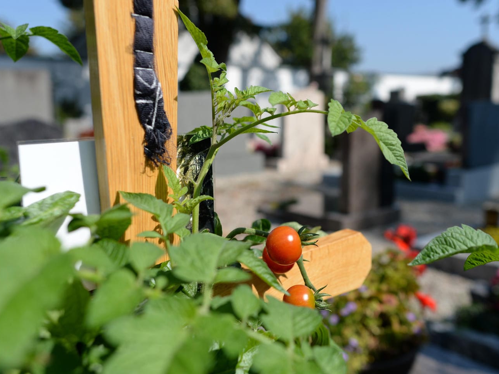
Say which is nearer to the lens: the serrated leaf at 454,244 or the wooden stake at 322,266.
=> the serrated leaf
What's the biggest dimension of the serrated leaf at 454,244? (in inches)
=> about 2.9 in
Please compute the straight-line distance between the wooden stake at 322,266 and the serrated leaf at 454,244. (in inches)
=> about 7.4 in
